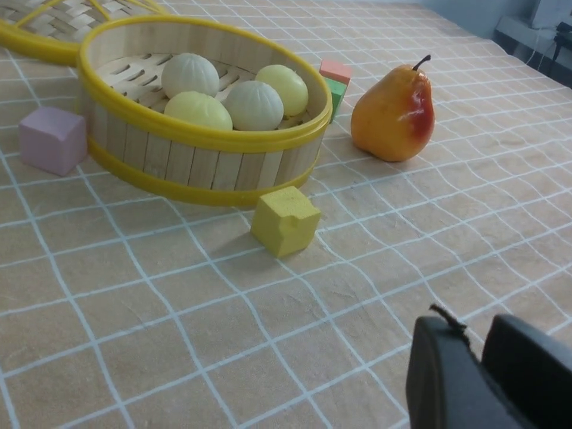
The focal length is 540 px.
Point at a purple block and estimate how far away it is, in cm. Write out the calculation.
Pixel: (51, 130)
Edges: (43, 170), (61, 110)
Apparent span = sqrt((61 - 43)^2 + (170 - 110)^2) = 63 px
True span ≈ 4.7 cm
Distance = focal length * true span / apparent span = 540 * 4.7 / 63 = 40.3 cm
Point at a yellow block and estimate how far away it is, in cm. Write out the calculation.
Pixel: (287, 216)
Edges: (261, 243), (307, 198)
Apparent span = sqrt((307 - 261)^2 + (243 - 198)^2) = 64 px
True span ≈ 4.8 cm
Distance = focal length * true span / apparent span = 540 * 4.8 / 64 = 40.5 cm
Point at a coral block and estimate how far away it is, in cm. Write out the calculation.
Pixel: (335, 70)
Edges: (321, 66), (350, 77)
Apparent span = sqrt((350 - 321)^2 + (77 - 66)^2) = 31 px
True span ≈ 3.7 cm
Distance = focal length * true span / apparent span = 540 * 3.7 / 31 = 64.5 cm
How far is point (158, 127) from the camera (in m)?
0.389
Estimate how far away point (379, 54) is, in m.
0.850
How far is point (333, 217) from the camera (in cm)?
45.6
